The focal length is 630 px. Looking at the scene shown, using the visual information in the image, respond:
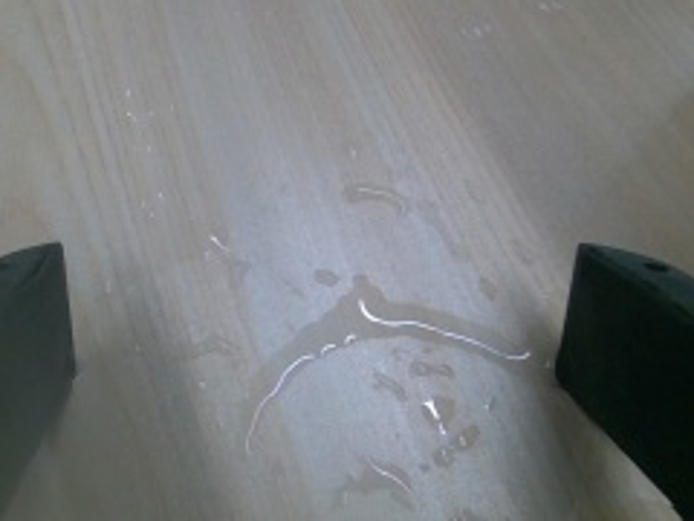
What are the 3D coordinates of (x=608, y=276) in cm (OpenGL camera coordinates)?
(3.3, -0.2, -8.6)

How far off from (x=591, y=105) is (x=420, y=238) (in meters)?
0.050

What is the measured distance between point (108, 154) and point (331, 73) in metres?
0.050

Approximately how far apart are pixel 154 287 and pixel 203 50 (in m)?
0.057

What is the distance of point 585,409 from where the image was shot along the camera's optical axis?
102 mm

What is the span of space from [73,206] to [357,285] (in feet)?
0.179

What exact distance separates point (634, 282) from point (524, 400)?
3.2 cm

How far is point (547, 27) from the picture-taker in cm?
14.7

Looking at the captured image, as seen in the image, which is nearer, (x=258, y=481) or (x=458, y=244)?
(x=258, y=481)

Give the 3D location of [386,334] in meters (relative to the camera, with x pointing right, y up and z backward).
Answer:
(0.006, -0.012, -0.109)

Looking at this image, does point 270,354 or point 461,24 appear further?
point 461,24

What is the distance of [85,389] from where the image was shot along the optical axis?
9.8 centimetres

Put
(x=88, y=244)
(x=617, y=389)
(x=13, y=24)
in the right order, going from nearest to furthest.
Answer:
1. (x=617, y=389)
2. (x=88, y=244)
3. (x=13, y=24)

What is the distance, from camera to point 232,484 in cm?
9.4

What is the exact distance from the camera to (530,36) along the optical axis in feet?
0.476

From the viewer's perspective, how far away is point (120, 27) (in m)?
0.134

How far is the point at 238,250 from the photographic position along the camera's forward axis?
112 millimetres

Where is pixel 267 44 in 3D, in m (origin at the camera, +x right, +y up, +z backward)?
(-0.018, 0.047, -0.136)

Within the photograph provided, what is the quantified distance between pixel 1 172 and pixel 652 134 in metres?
0.130

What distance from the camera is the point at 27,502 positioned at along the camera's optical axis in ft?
0.292

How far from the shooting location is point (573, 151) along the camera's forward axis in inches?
5.16

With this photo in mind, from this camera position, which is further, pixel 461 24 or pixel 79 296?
pixel 461 24

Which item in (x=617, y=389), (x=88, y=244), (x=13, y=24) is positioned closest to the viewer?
(x=617, y=389)
